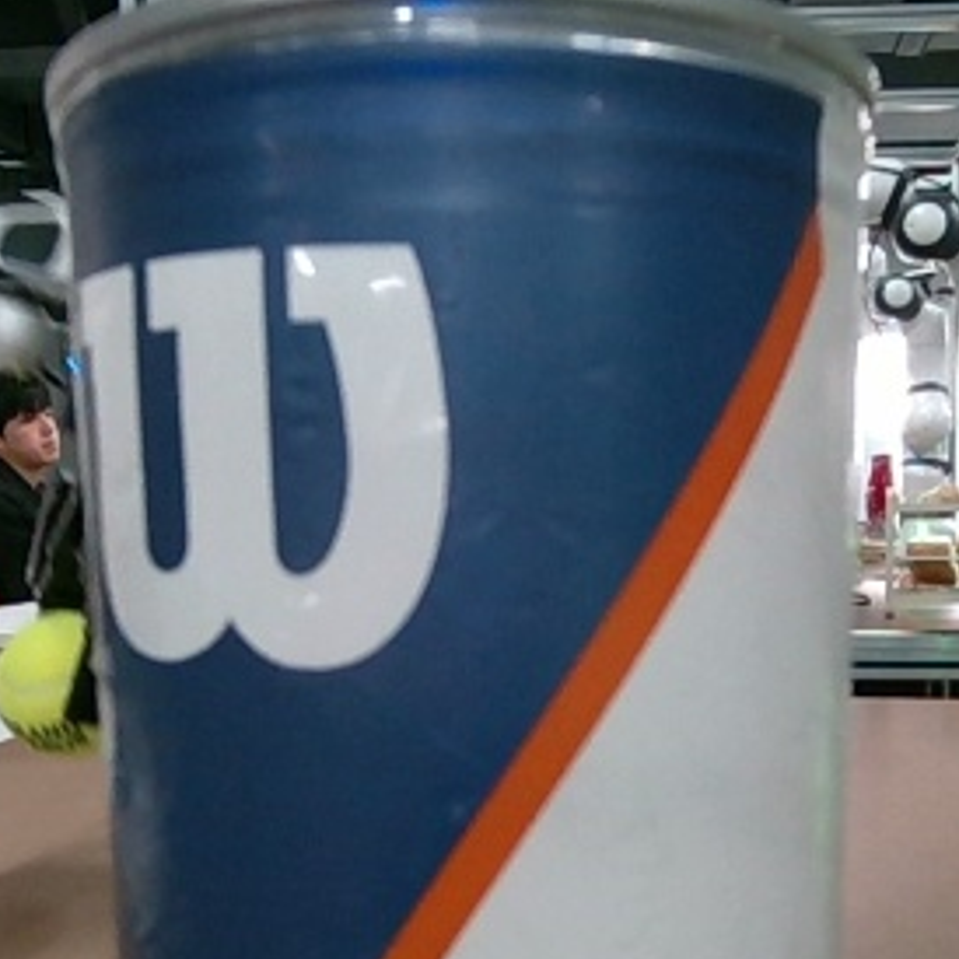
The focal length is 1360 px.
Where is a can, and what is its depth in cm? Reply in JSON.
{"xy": [463, 246], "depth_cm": 8.9}
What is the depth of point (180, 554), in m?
0.099
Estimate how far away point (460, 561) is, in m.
0.094
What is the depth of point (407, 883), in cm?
9.8
